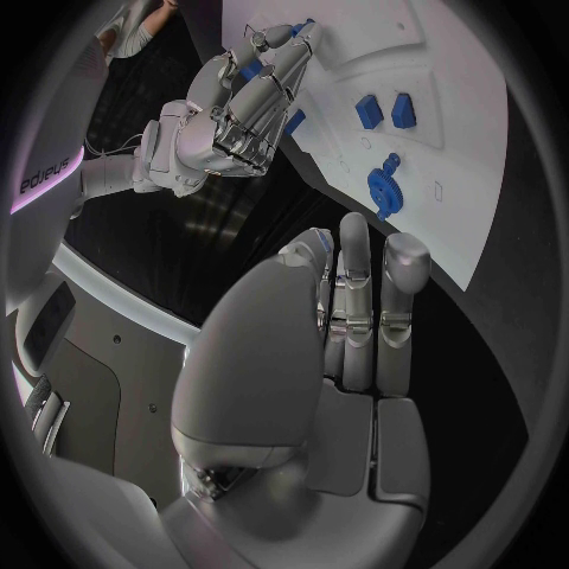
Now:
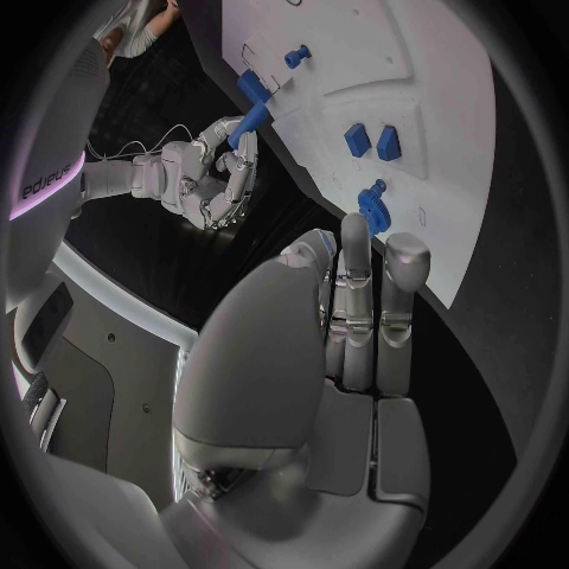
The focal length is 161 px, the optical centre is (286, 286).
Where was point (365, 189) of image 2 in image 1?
[376, 168]
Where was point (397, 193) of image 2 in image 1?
[411, 168]
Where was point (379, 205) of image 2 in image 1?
[392, 184]
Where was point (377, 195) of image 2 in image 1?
[390, 170]
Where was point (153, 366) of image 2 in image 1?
[159, 367]
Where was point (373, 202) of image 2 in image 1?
[385, 180]
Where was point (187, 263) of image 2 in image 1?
[191, 261]
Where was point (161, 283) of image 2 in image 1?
[165, 283]
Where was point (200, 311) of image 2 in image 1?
[205, 310]
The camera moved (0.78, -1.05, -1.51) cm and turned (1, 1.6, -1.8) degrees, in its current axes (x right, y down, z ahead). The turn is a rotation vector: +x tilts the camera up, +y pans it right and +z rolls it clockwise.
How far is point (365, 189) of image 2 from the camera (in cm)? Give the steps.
Match in image 1: (376, 168)
Lens distortion: too large to triangulate
Depth ≈ 19.7 cm
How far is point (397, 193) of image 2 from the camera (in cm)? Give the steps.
Match in image 1: (411, 168)
Lens distortion: too large to triangulate
Depth ≈ 14.0 cm
